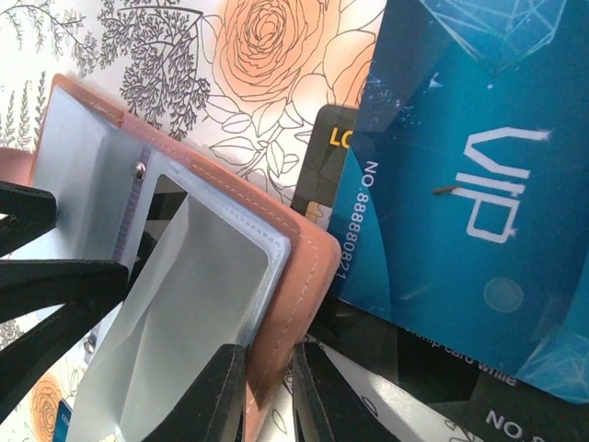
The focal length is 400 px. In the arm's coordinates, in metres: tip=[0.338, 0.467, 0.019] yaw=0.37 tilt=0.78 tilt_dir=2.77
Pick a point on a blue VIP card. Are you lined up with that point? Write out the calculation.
Blue VIP card: at (493, 226)
Spot straight below the gripper: (274, 365)
Offset right in the picture: about 0.047 m
Offset up in the picture: about 0.032 m
Picture right, in the arm's axes = (cos(yaw), sin(yaw)) = (cos(0.37), sin(0.37)) = (0.932, 0.362)
Picture up, in the arm's axes = (-sin(yaw), cos(yaw)) = (-0.362, 0.932)
Move = offset right * picture right + offset up * picture up = 0.047 * (0.932, 0.362) + 0.032 * (-0.362, 0.932) = (0.032, 0.047) m
Goal = tip + move = (0.338, 0.467) + (0.032, 0.047) = (0.370, 0.514) m
Length of the move = sqrt(0.032^2 + 0.047^2) = 0.057 m
Lined up (within 0.02 m)? 0.057 >= 0.02, so no
